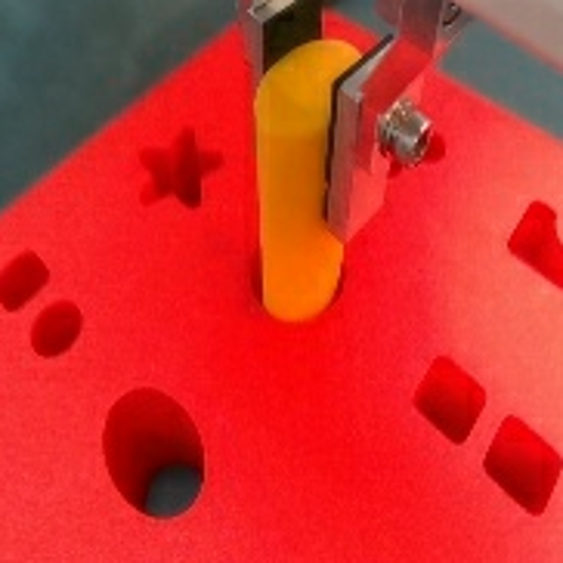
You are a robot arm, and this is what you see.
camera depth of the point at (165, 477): 19.5 cm.
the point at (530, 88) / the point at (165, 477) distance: 27.6 cm.
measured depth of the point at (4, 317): 17.5 cm.
